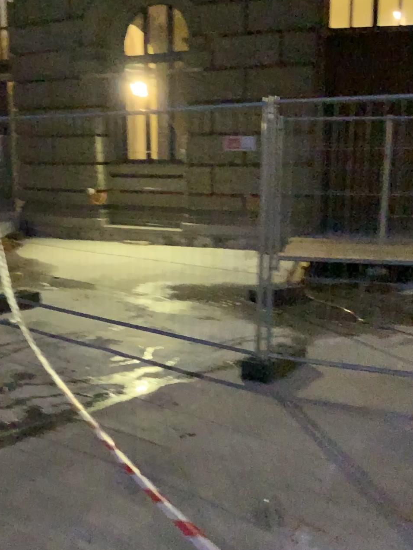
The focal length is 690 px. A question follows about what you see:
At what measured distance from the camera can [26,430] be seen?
12.9ft

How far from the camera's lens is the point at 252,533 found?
2.85m

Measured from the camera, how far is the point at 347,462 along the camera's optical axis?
3569mm

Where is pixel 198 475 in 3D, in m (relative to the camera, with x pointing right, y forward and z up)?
(-0.04, 3.41, -1.00)

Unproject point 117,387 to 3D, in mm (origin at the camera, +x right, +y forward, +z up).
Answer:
(-619, 4750, -783)

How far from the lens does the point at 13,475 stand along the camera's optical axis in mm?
3369

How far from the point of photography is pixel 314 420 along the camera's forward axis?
13.6 feet

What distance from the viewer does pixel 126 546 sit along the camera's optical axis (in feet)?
9.03

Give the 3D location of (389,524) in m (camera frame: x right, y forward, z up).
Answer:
(0.79, 2.95, -1.07)

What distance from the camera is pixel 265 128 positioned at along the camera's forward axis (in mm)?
4695

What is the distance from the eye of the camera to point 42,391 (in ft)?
15.1

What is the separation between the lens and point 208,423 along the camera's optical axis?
4.11m
